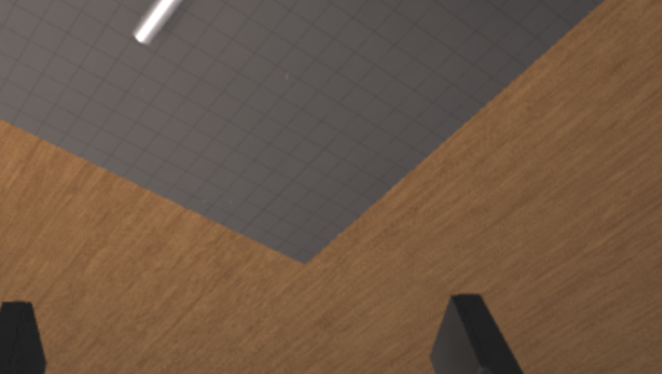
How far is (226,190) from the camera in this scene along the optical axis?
1.371ft

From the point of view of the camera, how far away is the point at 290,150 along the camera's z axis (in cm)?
40.5

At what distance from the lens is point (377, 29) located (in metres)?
0.361

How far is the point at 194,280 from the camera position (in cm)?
172.7

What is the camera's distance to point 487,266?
1869 millimetres

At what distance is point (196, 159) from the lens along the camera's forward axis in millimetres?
397

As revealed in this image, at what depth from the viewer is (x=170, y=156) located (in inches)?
15.40

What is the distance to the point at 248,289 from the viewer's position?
5.857 feet
